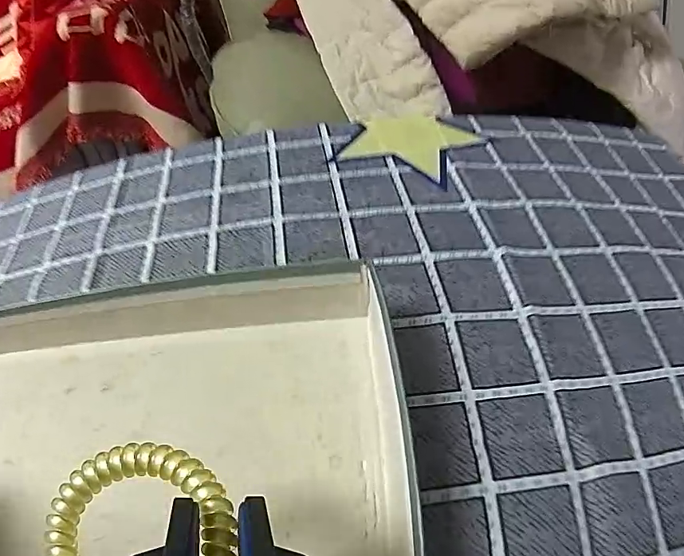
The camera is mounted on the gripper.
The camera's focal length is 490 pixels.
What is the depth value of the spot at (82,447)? Somewhere near 18.4 cm.
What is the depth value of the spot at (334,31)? Somewhere near 58.3 cm.
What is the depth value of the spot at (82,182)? Somewhere near 34.8 cm.
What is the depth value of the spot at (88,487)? Somewhere near 11.2 cm.
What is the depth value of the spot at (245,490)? Somewhere near 17.3 cm.
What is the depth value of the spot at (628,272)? Somewhere near 25.9 cm.
